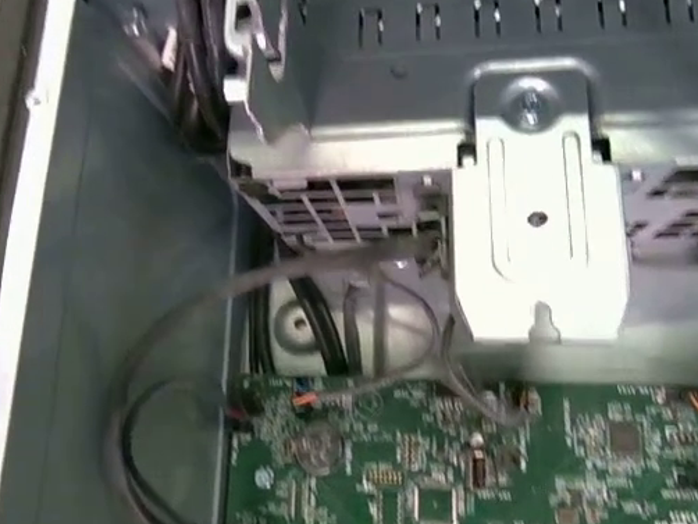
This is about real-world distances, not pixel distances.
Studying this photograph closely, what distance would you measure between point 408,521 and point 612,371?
0.344 feet

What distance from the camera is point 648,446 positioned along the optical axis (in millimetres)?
220

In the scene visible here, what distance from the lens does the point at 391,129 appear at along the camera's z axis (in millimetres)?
165

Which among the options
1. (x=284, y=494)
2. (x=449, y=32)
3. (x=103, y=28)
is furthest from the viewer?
(x=284, y=494)

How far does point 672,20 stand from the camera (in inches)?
6.42

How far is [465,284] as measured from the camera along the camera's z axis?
154mm

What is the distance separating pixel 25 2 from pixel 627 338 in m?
0.24

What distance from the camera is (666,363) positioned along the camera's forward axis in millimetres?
231

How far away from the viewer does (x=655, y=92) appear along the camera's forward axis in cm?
15.9

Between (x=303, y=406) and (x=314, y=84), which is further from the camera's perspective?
(x=303, y=406)

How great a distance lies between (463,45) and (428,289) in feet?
0.36

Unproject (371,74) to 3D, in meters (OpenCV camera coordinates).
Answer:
(0.007, -0.057, 0.168)

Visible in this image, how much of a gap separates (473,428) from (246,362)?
0.10 metres

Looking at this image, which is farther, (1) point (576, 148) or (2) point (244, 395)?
(2) point (244, 395)

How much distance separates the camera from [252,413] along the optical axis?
0.23 meters

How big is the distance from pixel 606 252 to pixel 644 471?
0.12m

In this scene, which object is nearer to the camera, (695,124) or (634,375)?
(695,124)

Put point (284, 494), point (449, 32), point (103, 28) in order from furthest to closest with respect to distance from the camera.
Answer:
point (284, 494) → point (449, 32) → point (103, 28)

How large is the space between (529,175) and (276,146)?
75 millimetres

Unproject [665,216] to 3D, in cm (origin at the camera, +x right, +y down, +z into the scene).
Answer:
(10.9, -1.6, 19.3)

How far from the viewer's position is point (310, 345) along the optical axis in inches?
9.44

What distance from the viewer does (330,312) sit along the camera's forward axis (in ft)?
0.79

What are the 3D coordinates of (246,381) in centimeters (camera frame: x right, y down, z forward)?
(-4.4, 5.1, 23.4)
